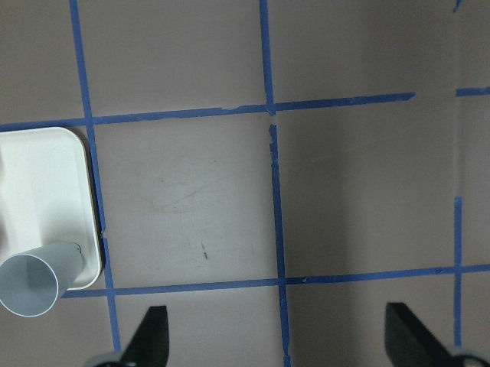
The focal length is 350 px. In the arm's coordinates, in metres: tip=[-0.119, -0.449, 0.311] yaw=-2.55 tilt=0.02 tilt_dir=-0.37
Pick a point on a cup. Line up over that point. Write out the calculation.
Cup: at (36, 275)
Where the gripper would land: (261, 205)
Offset right in the picture: about -0.295 m
Offset up in the picture: about -0.082 m
Picture right, in the arm's axes = (cos(yaw), sin(yaw)) = (cos(-2.55), sin(-2.55)) = (-0.830, -0.558)
Picture up, in the arm's axes = (-sin(yaw), cos(yaw)) = (0.558, -0.830)
Move = offset right * picture right + offset up * picture up = -0.295 * (-0.830, -0.558) + (-0.082) * (0.558, -0.830) = (0.199, 0.233) m
Target = tip + move = (-0.119, -0.449) + (0.199, 0.233) = (0.080, -0.216) m
Length of the move = sqrt(0.199^2 + 0.233^2) = 0.306 m
Lined up to begin with (within 0.02 m)? 0.306 >= 0.02, so no
